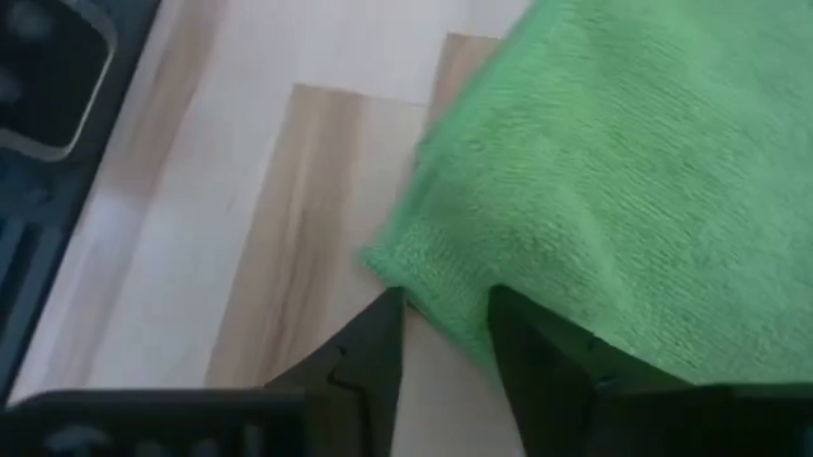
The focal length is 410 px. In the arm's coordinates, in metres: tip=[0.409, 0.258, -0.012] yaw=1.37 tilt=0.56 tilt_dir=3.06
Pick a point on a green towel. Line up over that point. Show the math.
Green towel: at (607, 196)
Spot straight below the gripper: (446, 300)
Error right in the image ≈ 0.042 m
Error up in the image ≈ 0.027 m
Image right, in the arm's axes = (cos(yaw), sin(yaw)) = (cos(1.37), sin(1.37)) = (0.199, 0.980)
Image up, in the arm's axes = (-sin(yaw), cos(yaw)) = (-0.980, 0.199)
Move = error right * image right + error up * image up = 0.042 * (0.199, 0.980) + 0.027 * (-0.980, 0.199) = (-0.018, 0.047) m
Goal = tip + move = (0.409, 0.258) + (-0.018, 0.047) = (0.391, 0.305) m
Length of the move = sqrt((-0.018)^2 + 0.047^2) = 0.050 m
Lined up before the move (within 0.02 m)? 0.050 >= 0.02, so no
